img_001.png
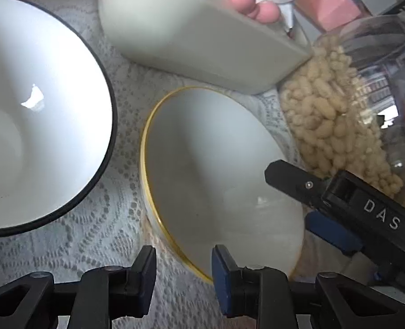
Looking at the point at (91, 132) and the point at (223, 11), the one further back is the point at (223, 11).
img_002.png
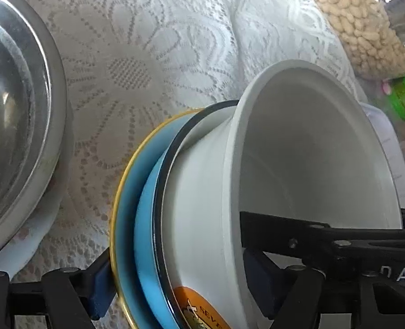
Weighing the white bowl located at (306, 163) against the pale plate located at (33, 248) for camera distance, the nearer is the pale plate.
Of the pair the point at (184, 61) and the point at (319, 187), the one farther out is the point at (184, 61).
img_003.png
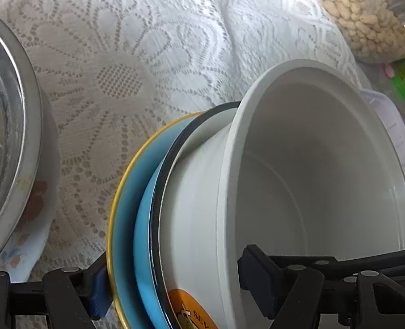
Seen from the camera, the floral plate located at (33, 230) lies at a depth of 0.122 meters.
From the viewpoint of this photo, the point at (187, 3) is 0.299 meters away.
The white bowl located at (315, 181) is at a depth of 0.190 meters.
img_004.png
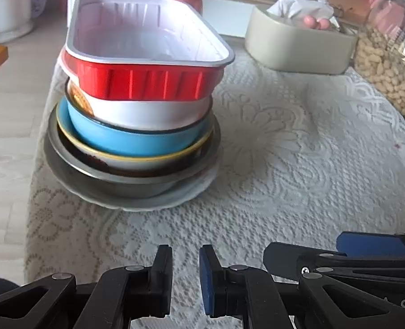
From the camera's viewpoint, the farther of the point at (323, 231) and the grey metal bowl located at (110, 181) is the point at (323, 231).
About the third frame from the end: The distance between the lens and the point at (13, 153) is 0.142 meters.
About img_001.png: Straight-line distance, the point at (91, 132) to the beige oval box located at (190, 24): 0.142 meters.
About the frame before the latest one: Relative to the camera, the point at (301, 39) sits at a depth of 0.379 meters.
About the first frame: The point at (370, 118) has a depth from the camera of 0.335 meters.
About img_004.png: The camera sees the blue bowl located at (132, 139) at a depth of 0.249 meters.
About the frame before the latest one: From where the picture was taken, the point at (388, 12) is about 0.387 meters away.
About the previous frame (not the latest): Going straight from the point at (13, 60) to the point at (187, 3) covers 0.216 meters.
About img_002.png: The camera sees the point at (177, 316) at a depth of 0.096 meters.
